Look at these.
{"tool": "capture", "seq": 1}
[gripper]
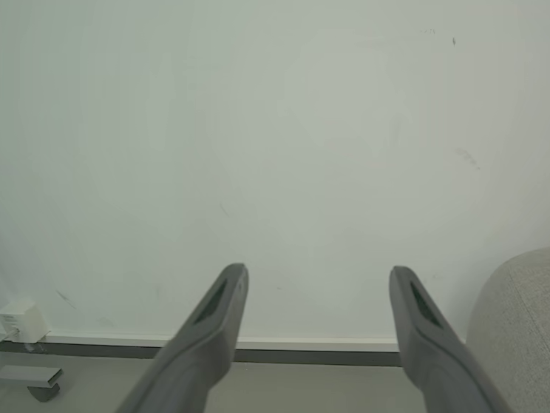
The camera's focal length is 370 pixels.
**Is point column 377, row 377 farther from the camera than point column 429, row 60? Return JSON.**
{"result": true}

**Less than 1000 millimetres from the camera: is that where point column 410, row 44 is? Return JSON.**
{"result": true}

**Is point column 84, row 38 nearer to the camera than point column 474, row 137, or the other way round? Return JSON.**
{"result": "point column 474, row 137"}

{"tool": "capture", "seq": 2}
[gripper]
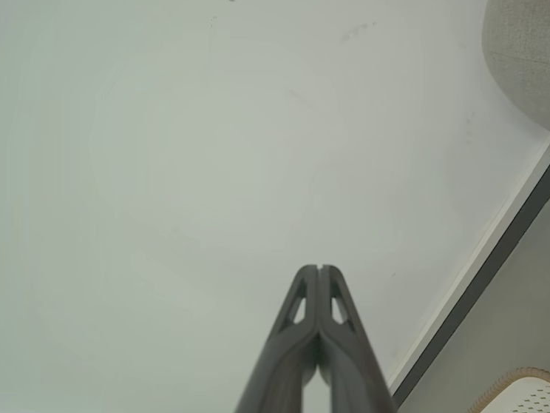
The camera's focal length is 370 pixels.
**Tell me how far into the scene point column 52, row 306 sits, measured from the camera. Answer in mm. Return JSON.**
{"result_mm": 731}

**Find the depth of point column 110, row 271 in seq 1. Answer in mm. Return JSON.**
{"result_mm": 832}

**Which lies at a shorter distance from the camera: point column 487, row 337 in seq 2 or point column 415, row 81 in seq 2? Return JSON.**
{"result": "point column 415, row 81 in seq 2"}

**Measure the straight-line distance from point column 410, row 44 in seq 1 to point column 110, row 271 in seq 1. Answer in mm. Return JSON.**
{"result_mm": 733}

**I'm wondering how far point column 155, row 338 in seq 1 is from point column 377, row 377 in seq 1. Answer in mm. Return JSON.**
{"result_mm": 518}

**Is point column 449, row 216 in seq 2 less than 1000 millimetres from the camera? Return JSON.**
{"result": true}

